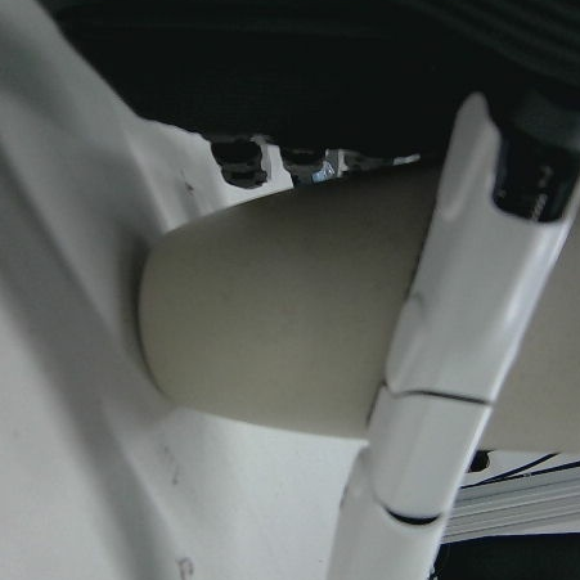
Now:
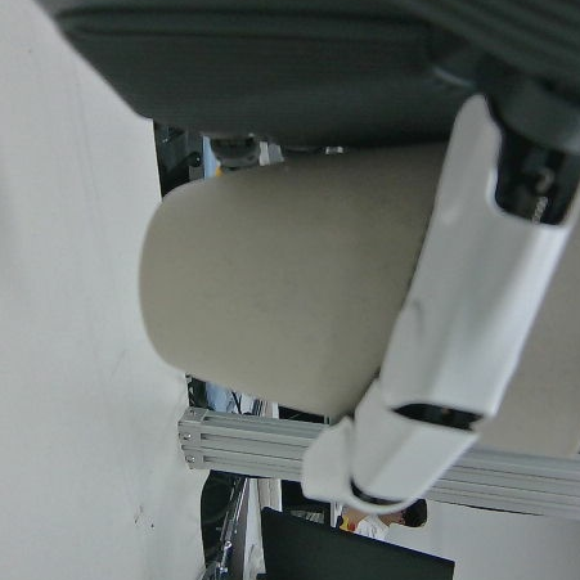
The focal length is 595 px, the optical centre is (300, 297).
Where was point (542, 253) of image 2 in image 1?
on the gripper
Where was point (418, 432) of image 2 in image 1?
moved
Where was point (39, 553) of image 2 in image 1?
out of view
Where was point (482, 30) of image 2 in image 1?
on the gripper
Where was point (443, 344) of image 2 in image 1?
moved
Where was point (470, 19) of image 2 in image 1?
on the gripper
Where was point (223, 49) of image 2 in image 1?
on the gripper
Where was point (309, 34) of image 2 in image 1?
on the gripper
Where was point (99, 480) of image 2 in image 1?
out of view
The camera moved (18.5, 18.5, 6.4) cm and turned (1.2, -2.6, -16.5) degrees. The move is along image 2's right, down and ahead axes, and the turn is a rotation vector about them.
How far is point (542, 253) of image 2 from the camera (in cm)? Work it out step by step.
In image 1: it moves with the camera, so can't triangulate
Depth ≈ 7.5 cm
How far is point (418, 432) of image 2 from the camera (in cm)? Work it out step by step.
In image 1: it moved, so can't triangulate
Depth ≈ 9.1 cm
